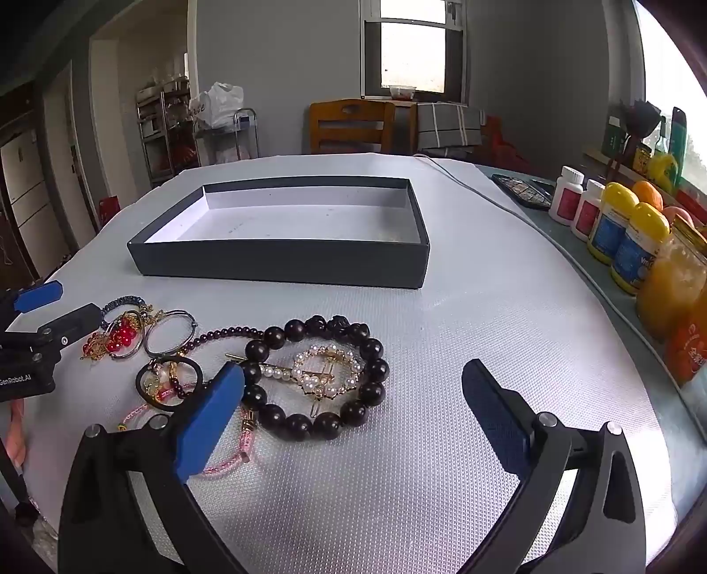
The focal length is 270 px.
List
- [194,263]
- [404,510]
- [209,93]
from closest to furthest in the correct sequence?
[404,510] < [194,263] < [209,93]

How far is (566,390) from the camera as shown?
5.18 inches

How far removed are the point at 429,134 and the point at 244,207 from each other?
1.01 m

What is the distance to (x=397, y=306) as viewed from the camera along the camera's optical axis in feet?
0.66

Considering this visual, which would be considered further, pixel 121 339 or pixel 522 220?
pixel 522 220

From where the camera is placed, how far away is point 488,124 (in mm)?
927

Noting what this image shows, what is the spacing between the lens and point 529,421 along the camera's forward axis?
0.06 m

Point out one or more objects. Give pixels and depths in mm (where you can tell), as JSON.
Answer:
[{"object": "black bead bracelet", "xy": [318, 375]}, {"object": "mat", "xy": [442, 442], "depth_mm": 120}]

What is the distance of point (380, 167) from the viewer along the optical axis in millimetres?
511

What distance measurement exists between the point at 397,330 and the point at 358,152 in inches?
48.49

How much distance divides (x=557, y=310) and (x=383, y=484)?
0.20m

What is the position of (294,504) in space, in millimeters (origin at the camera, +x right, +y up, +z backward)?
(-26, -100, -95)

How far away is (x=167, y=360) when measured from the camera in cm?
15.1

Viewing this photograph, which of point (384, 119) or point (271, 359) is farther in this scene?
point (384, 119)

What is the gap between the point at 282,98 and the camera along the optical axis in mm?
1090

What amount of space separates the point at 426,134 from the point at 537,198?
2.666ft

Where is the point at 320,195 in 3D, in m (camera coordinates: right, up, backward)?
(-0.039, 0.123, -0.339)

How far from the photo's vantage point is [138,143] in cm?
165.4
